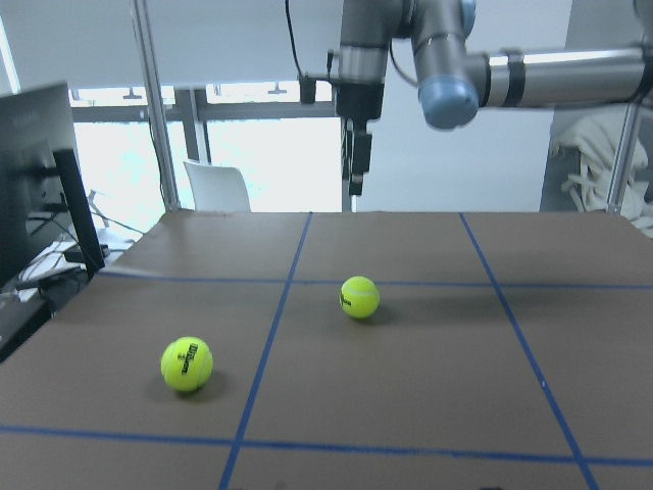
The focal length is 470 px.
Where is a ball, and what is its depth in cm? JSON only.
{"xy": [187, 359], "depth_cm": 62.5}
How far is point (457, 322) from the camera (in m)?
0.79
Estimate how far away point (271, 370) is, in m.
0.69
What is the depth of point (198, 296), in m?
0.88
